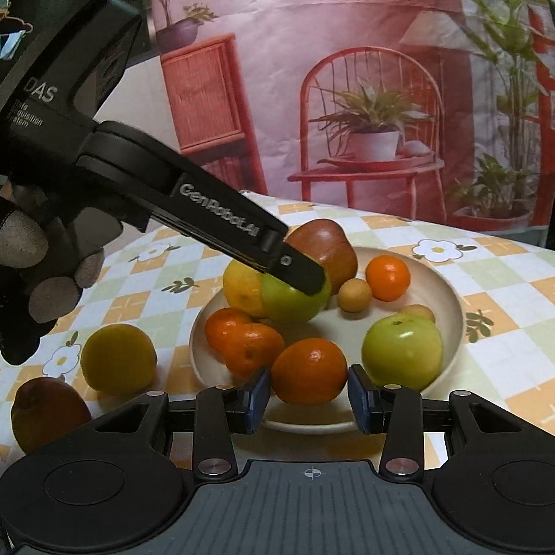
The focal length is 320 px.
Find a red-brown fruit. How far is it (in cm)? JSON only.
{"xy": [48, 414], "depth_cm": 13.8}
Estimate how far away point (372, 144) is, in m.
0.787
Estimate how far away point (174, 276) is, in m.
0.360
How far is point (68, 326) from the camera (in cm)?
30.3
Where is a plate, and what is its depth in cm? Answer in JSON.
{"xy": [451, 308], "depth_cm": 21.2}
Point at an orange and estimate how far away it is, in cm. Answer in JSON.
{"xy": [309, 371], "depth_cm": 13.2}
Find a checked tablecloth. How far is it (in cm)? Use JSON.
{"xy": [537, 341], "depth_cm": 19.3}
